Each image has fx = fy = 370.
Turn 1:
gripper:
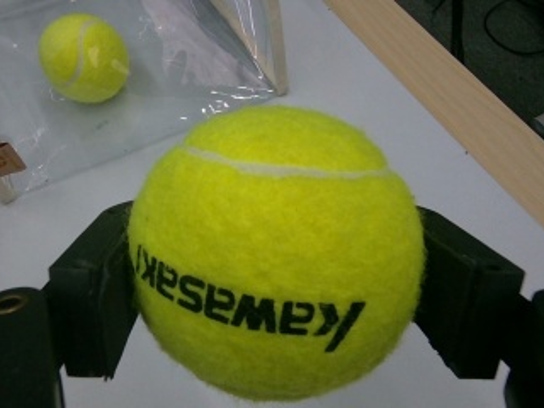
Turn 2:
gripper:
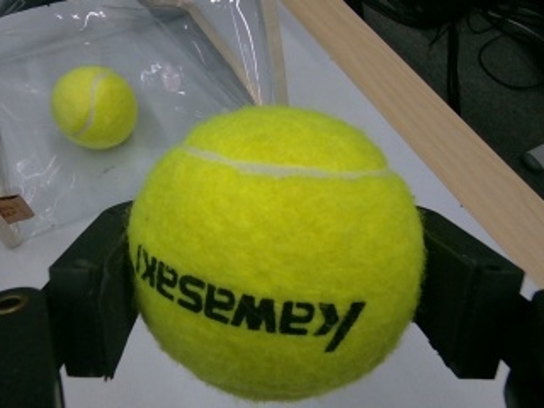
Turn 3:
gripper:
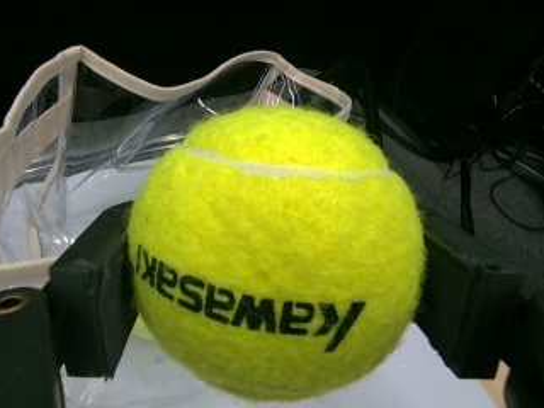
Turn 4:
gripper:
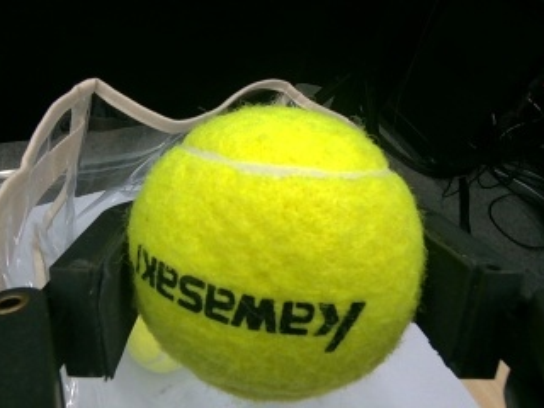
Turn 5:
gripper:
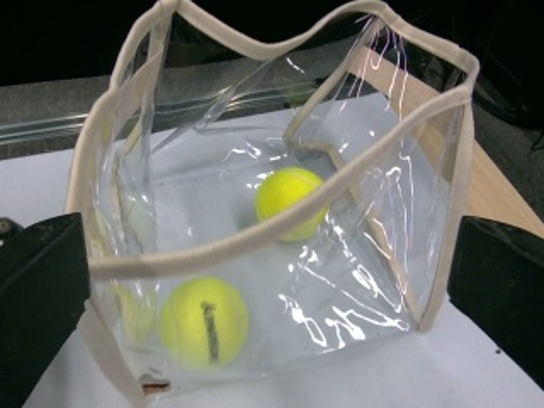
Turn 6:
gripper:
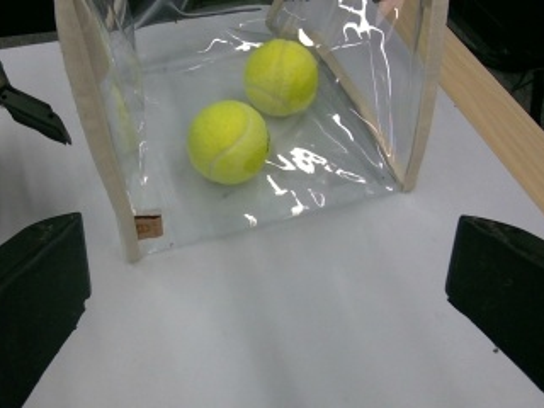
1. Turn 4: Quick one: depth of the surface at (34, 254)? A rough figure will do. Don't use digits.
Thirteen inches
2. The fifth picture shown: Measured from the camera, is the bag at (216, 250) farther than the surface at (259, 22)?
No
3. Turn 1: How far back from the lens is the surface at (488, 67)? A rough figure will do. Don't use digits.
Fifty-two inches
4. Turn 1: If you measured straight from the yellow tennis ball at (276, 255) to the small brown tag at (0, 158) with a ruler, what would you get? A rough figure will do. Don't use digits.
Ten inches
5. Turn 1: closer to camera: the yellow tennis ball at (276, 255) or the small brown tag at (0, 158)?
The yellow tennis ball
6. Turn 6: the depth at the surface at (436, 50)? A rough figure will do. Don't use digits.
Ten inches
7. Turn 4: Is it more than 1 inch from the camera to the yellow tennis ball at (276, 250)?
Yes
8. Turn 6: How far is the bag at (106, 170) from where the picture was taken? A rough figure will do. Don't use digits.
Seven inches
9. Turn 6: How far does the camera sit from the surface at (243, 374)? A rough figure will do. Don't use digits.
Ten inches
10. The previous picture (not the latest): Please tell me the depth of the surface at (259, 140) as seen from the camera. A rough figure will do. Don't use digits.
Sixteen inches
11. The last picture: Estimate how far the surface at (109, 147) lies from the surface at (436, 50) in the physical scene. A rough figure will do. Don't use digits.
Nine inches
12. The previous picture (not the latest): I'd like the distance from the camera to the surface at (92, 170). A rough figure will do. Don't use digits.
Five inches
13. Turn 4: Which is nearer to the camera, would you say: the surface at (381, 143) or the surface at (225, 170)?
The surface at (225, 170)
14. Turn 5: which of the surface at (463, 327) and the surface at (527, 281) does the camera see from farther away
The surface at (463, 327)
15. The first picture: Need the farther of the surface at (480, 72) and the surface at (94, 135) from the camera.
The surface at (480, 72)
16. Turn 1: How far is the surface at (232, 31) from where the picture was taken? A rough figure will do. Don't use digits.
Fourteen inches
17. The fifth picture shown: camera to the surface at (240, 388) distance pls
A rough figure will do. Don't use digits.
Eleven inches
